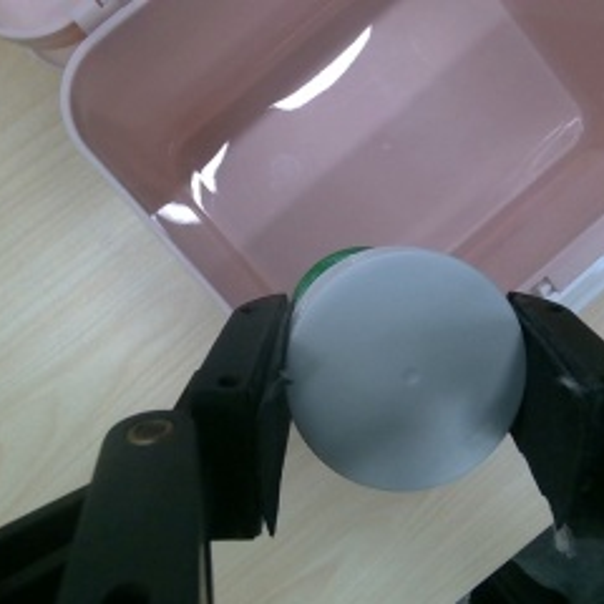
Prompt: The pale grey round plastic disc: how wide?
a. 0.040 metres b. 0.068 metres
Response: a

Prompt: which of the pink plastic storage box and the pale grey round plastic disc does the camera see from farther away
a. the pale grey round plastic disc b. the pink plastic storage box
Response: b

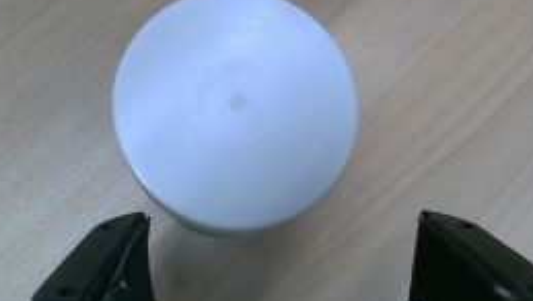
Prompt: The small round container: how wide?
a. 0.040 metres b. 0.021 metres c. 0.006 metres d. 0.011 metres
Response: a

